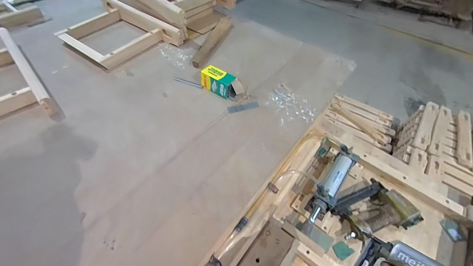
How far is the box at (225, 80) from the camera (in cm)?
75.4
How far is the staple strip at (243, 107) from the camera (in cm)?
73.6
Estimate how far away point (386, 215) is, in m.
0.63
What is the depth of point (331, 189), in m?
0.63
